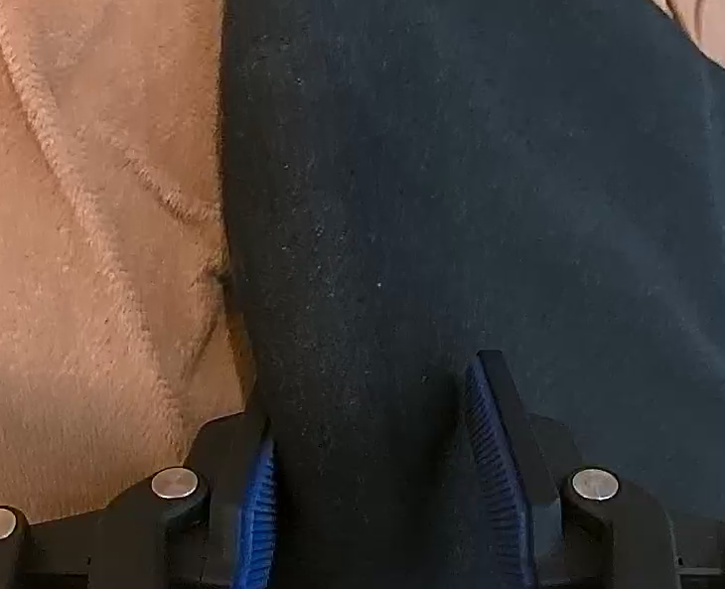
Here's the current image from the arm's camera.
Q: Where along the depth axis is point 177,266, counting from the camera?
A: 12.5 centimetres
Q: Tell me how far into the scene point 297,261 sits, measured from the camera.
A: 11.4 centimetres
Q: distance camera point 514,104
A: 15.9 centimetres
